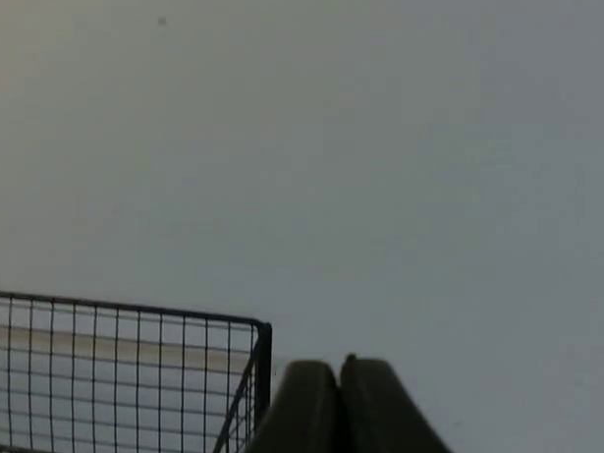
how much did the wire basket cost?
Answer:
i can't tell its price from the photo.
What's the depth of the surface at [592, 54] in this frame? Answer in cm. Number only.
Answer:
43.5
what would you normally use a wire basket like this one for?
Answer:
it's normally used for holding or storing things.
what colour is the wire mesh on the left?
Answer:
the wire mesh is black.
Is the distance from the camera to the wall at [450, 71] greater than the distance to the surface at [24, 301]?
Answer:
no
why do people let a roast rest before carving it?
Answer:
resting helps the meat hold on to its juices when it's cut.
